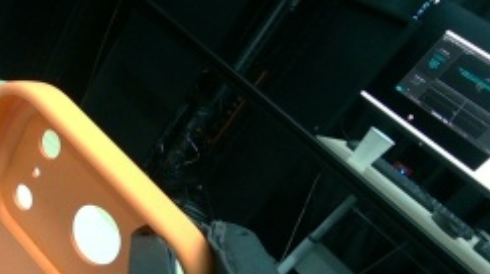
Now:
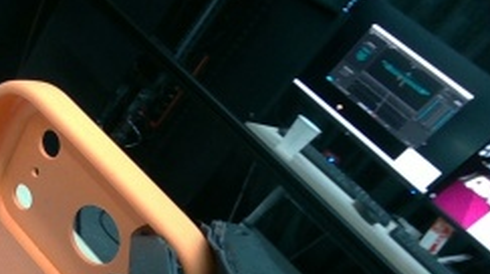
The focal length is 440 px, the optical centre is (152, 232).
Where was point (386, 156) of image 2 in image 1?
[464, 166]
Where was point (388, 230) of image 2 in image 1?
[471, 244]
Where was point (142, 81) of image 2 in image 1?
[200, 99]
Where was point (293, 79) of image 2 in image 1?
[360, 91]
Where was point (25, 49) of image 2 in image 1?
[90, 73]
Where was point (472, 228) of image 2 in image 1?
out of view
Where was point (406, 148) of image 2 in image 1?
[488, 157]
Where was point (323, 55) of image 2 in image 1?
[393, 64]
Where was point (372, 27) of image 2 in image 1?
[445, 33]
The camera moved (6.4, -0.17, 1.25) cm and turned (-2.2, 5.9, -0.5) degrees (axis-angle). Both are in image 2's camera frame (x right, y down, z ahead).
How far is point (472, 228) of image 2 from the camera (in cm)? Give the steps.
Match in image 1: out of view, so can't triangulate
Estimated depth ≈ 128.2 cm
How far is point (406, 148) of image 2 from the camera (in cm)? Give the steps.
Match in image 1: (488, 157)
Lens distortion: small
Corrected for the turn = (488, 157) rotated by (2.2, -5.9, 0.5) degrees = (424, 148)
Disparity in x = 424 - 406 = 18 px
Pixels from centre = 424 - 152 = 272 px
Depth = (focal length · move right - pixels from centre · move ahead) / disparity = (440 · 6.4 - 272 · 1.25) / 18 = (2816 - 340) / 18 = 2476 / 18 = 137.6 cm
